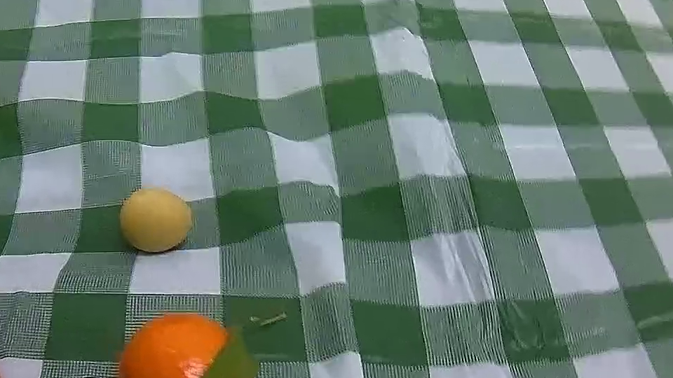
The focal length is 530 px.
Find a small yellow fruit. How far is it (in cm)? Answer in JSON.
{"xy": [156, 220], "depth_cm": 19.8}
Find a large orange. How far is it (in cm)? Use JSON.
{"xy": [168, 355], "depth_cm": 12.8}
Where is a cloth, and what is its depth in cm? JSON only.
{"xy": [488, 90], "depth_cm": 23.8}
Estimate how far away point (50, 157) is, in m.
0.227
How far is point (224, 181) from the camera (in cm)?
22.4
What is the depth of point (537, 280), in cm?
19.1
